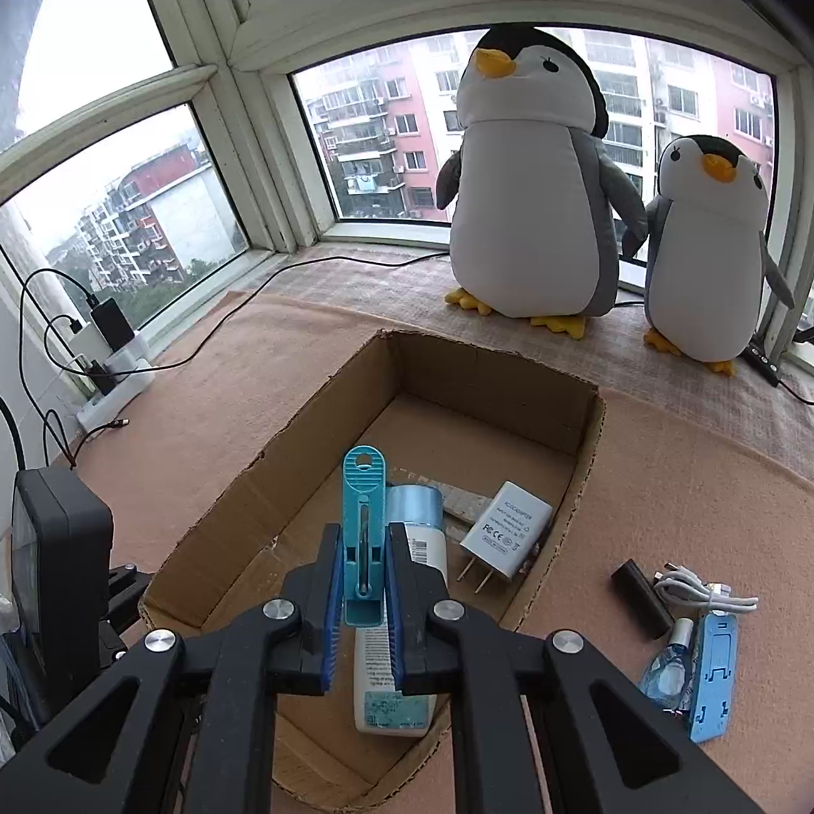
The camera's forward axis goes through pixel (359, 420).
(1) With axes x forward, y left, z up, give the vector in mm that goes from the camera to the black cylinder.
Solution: (162, -155, -92)
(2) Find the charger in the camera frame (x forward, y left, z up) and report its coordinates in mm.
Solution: (198, -78, -50)
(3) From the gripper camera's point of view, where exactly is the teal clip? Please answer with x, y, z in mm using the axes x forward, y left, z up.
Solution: (112, 0, -16)
